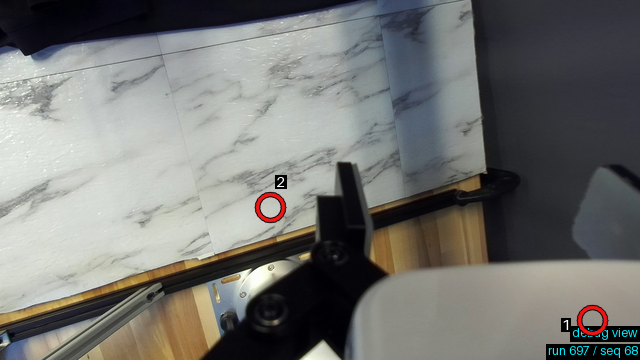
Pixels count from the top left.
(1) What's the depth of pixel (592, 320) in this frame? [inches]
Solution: Maybe 2.8 inches.
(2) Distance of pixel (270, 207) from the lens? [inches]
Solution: Pixel (270, 207) sits about 23.3 inches away.
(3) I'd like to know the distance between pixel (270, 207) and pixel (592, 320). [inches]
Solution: My estimate is 21.0 inches.
